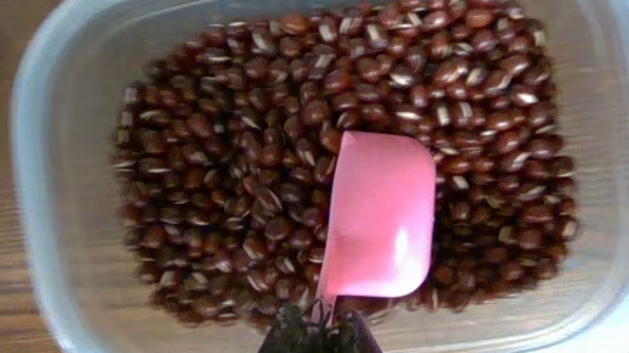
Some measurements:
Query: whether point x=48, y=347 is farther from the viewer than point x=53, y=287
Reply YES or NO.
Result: YES.
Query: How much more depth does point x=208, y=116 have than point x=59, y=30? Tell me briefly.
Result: In this image, point x=208, y=116 is behind point x=59, y=30 by roughly 2.3 centimeters.
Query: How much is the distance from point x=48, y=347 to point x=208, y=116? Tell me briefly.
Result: Point x=48, y=347 and point x=208, y=116 sit about 14.3 centimeters from each other.
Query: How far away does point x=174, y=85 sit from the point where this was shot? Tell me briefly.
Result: The estimated depth of point x=174, y=85 from the camera is 14.8 centimeters.
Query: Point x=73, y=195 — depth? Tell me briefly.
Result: Looking through the camera, point x=73, y=195 is about 13.3 centimeters away.
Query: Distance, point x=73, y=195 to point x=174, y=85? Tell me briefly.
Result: Measured in 3D, the distance from point x=73, y=195 to point x=174, y=85 is 4.4 centimeters.
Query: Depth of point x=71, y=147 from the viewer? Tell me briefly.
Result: Relative to the camera, point x=71, y=147 sits at a depth of 13.2 centimeters.
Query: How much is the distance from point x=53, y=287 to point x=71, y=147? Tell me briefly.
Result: The 3D distance between point x=53, y=287 and point x=71, y=147 comes to 3.8 centimeters.
